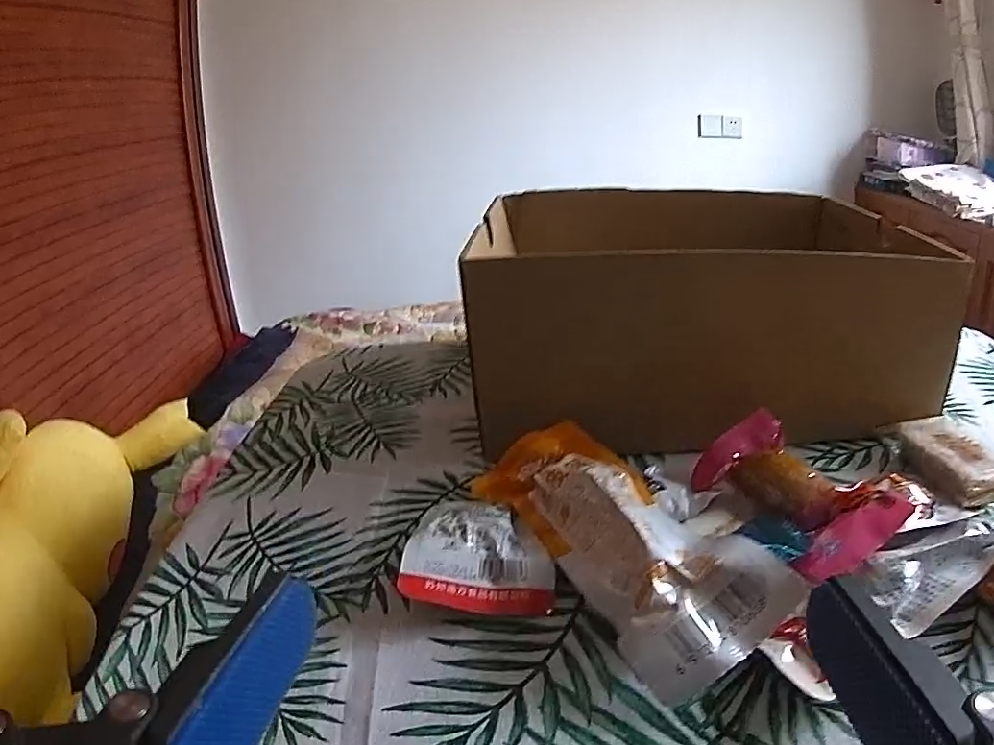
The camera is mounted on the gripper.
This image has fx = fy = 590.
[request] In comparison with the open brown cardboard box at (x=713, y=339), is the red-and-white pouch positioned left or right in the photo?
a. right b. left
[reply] b.
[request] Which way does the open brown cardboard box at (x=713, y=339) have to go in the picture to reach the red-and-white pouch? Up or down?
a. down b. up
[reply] a.
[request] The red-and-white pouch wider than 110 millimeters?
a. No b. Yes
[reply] a.
